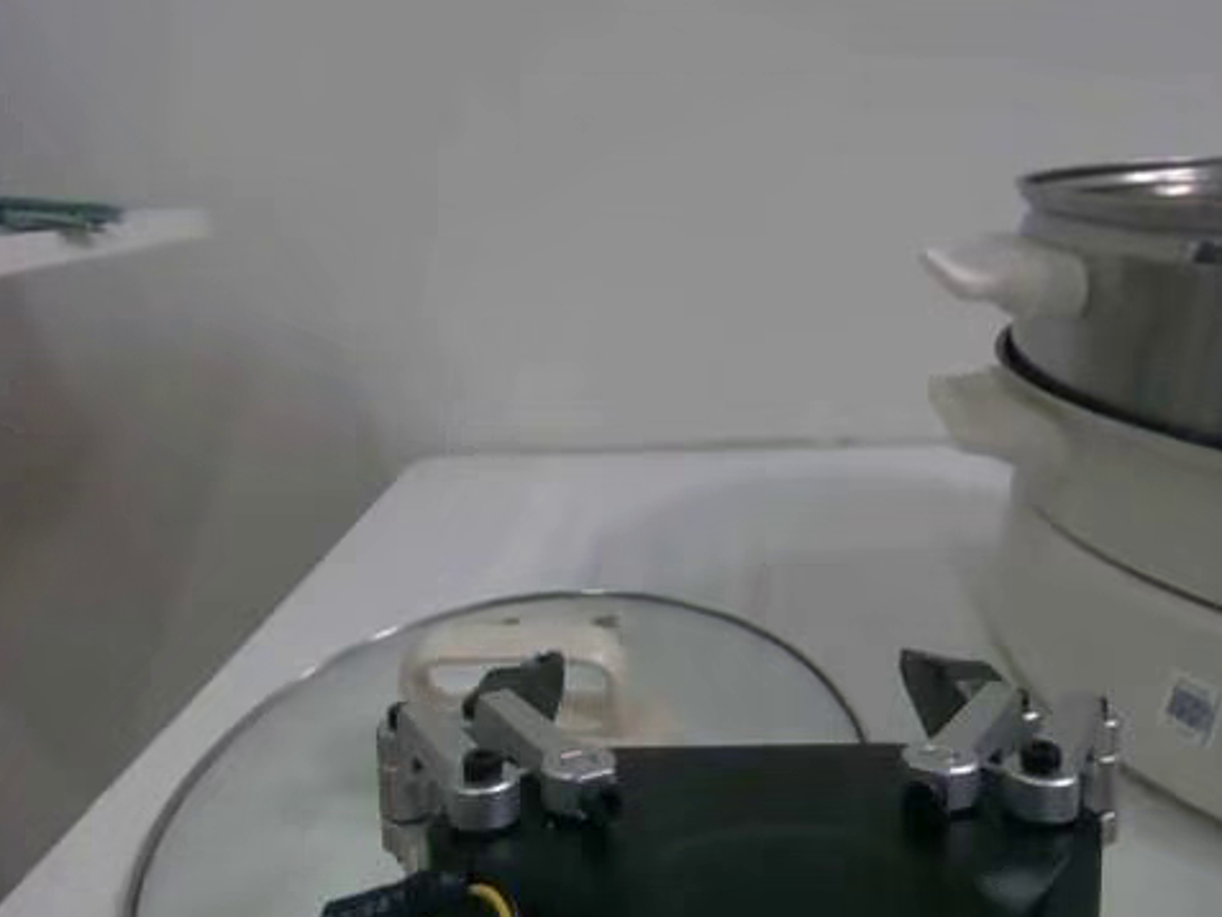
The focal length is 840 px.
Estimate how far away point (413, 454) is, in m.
0.708
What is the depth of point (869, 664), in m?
0.413
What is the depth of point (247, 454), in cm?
71.4
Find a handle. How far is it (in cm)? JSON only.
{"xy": [1010, 272], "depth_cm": 30.5}
